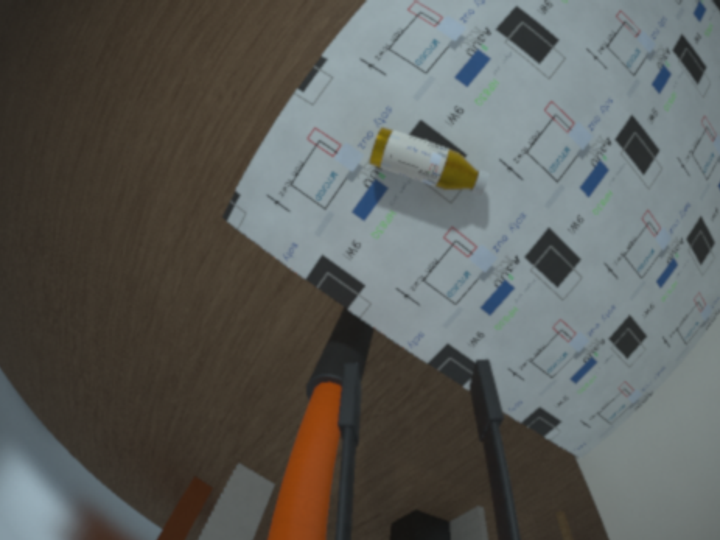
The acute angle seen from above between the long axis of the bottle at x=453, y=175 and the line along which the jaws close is 20°.
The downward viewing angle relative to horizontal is 70°.
